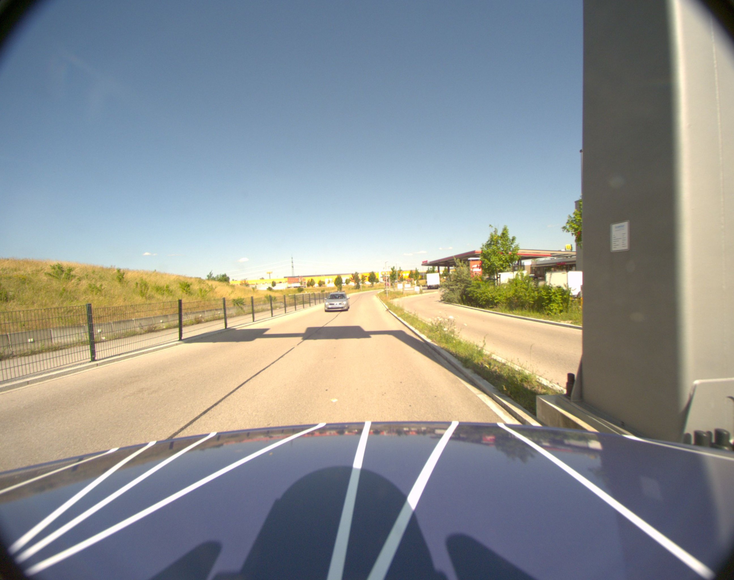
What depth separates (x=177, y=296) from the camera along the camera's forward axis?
22241mm

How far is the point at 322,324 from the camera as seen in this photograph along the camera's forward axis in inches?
514

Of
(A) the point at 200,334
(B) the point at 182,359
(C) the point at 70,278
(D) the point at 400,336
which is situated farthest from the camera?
(C) the point at 70,278

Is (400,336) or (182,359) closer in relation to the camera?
(182,359)

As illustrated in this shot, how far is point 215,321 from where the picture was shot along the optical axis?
17511 mm

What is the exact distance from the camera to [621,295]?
1.90 m

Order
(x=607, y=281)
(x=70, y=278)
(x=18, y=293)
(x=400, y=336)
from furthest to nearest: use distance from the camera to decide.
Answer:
(x=70, y=278)
(x=18, y=293)
(x=400, y=336)
(x=607, y=281)

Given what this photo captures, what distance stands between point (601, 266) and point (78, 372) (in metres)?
9.16

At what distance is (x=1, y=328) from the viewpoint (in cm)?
1039

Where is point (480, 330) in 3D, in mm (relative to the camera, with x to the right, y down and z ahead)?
(4059, 1376, 9335)

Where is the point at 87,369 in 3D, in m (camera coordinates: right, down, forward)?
(-6.37, 1.73, 5.84)

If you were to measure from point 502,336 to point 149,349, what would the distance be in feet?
38.0

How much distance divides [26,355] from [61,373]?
4117mm

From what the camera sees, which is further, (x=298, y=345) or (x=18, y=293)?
(x=18, y=293)

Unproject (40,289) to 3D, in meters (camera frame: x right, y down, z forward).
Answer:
(-18.91, -0.21, 14.88)

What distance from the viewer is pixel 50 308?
44.7 feet

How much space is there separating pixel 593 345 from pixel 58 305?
2222 centimetres

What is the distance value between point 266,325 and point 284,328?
189 cm

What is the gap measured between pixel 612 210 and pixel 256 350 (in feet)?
26.5

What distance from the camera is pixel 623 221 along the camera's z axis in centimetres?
183

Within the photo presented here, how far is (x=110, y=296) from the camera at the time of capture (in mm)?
17049

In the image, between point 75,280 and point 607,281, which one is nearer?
point 607,281

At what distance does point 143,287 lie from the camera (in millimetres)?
19079
